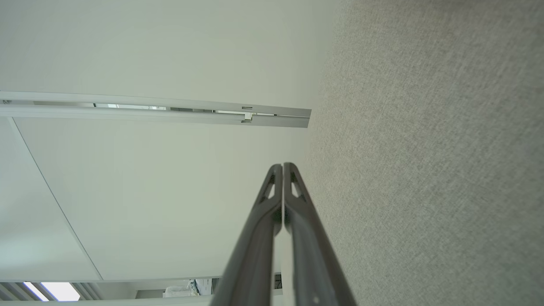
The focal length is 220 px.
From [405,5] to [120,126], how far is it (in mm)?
852

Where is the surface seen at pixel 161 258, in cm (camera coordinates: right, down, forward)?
(-56.9, 54.2, 111.9)

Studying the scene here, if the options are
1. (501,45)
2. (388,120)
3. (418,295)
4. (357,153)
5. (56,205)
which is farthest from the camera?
(56,205)

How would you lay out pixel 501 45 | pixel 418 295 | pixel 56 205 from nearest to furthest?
pixel 501 45 < pixel 418 295 < pixel 56 205

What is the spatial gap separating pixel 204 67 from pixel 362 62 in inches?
21.84

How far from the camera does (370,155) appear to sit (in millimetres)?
222

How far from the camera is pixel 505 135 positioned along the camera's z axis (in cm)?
10.8

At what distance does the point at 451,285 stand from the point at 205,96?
2.396ft

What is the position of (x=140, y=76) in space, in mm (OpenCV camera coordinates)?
(-411, -239, 679)

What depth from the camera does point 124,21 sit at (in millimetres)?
599

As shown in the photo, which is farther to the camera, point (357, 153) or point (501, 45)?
point (357, 153)

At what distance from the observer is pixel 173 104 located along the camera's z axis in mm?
726

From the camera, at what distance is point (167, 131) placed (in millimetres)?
774

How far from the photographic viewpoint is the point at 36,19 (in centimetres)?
56.9

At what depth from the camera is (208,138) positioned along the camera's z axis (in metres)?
0.800

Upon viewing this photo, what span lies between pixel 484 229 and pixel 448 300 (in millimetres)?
57

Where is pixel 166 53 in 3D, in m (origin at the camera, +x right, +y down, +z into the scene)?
(-0.318, -0.300, 0.650)

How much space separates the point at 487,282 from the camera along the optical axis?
0.115 metres

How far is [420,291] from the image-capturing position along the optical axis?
158mm

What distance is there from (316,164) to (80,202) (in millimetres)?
1044

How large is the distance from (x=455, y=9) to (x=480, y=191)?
0.383 feet

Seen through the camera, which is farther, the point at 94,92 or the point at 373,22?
the point at 94,92
